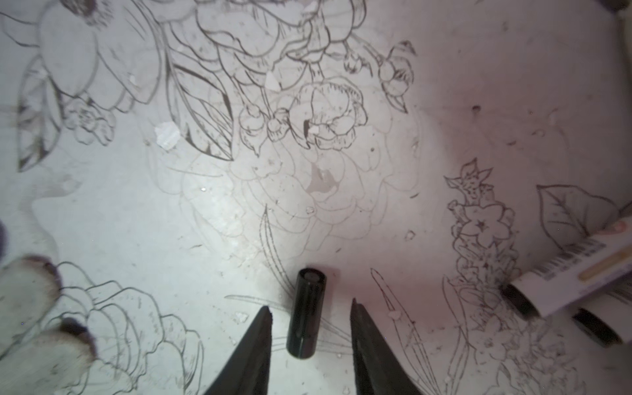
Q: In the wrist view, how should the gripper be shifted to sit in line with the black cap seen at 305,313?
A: I'd say 0.3 centimeters to the left and 0.1 centimeters up.
